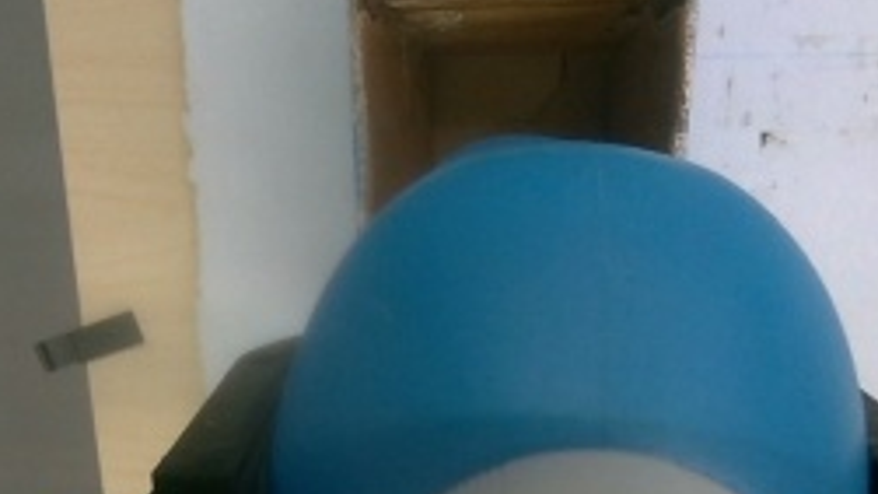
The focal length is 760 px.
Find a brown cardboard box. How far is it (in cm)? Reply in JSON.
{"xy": [519, 15], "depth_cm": 27.5}
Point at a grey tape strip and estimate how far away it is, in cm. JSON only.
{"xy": [106, 334], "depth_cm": 44.5}
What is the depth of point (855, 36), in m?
0.373
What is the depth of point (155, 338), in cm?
44.3
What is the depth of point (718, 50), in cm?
37.8
